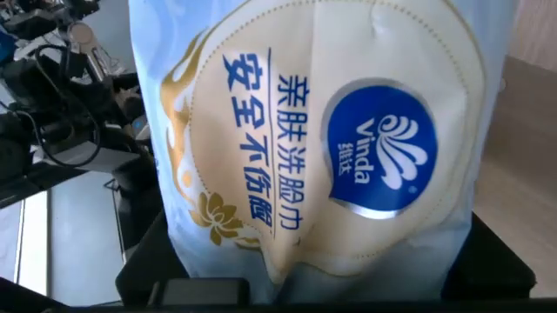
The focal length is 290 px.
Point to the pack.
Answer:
(322,148)

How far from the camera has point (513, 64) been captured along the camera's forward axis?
1.715ft

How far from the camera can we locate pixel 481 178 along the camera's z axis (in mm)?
449
